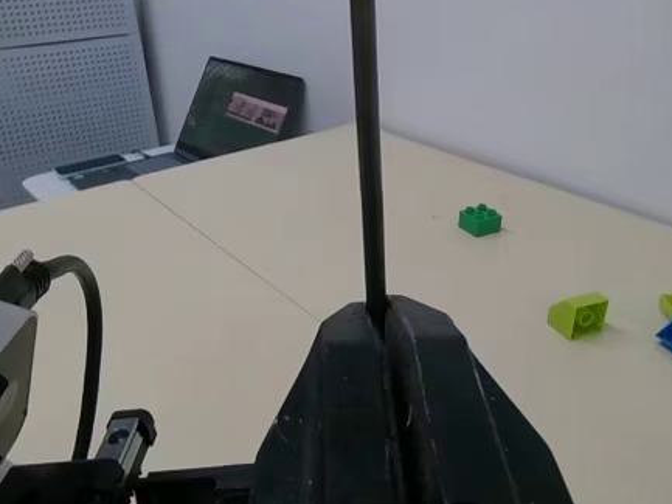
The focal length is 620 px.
Q1. Say the depth of the spot at column 255, row 87. (Unit: centimetres)
A1. 114.3

Q2. Not the pixel distance, the real one: how far is the spot at column 308, row 290 from the spot at column 331, row 379 in centimetres?
A2. 46.3

Q3. Let me know the depth of the spot at column 371, row 137. (Unit: centimetres)
A3. 9.1

Q4. Find the distance between the spot at column 308, row 290 and the camera. (Unit: centimetres)
A4. 53.3

Q5. The spot at column 331, row 379 and the spot at column 14, row 478: which one is nearer to the camera?
A5. spot at column 331, row 379

